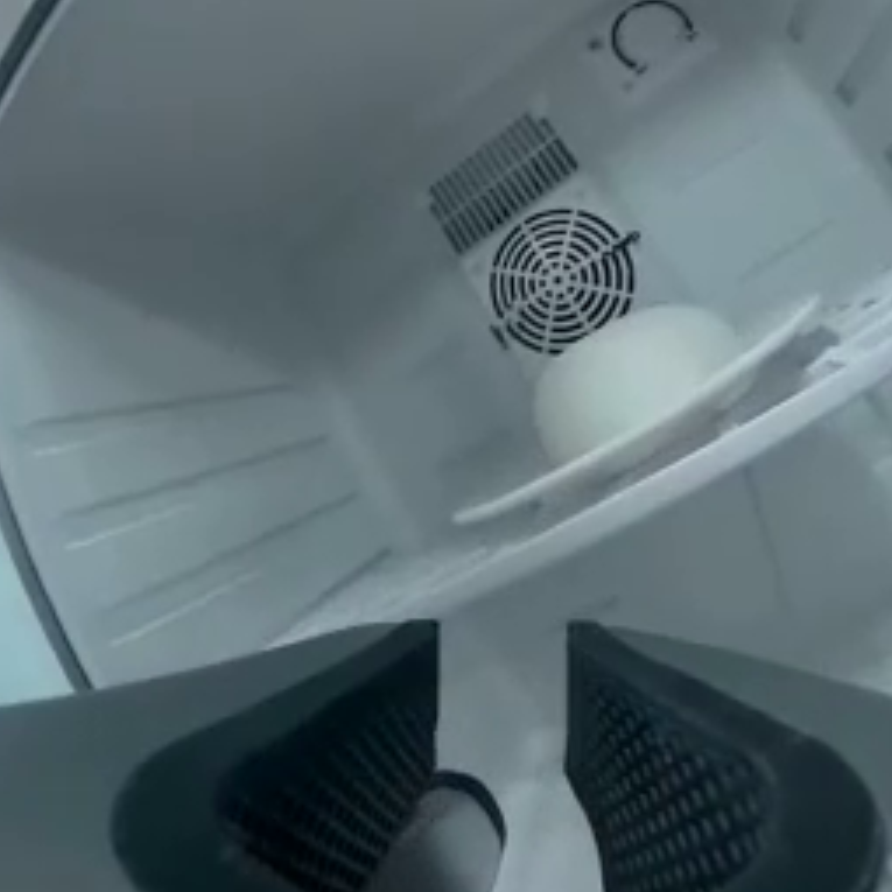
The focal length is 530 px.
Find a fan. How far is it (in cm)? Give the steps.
Position in the image: (564, 292)
Endpoints: (487, 281), (634, 281)
Apparent size = 634 - 487 = 147 px
Real size ≈ 8.1 cm
Depth = focal length × real size / apparent size = 530 × 8.1 / 147 = 29.2 cm
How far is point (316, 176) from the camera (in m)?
0.296
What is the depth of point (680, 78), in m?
0.257
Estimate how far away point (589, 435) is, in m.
0.170
